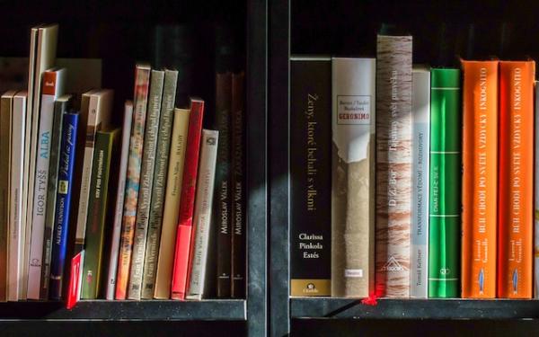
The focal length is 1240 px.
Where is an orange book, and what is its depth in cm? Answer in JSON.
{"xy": [516, 178], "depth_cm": 108.5}
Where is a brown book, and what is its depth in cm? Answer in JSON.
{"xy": [238, 186], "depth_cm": 110.0}
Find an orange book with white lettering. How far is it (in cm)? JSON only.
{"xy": [480, 179], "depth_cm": 108.5}
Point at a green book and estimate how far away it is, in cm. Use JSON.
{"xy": [445, 185], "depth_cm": 109.2}
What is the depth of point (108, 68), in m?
1.238
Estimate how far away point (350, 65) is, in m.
1.076
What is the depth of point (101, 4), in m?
1.236
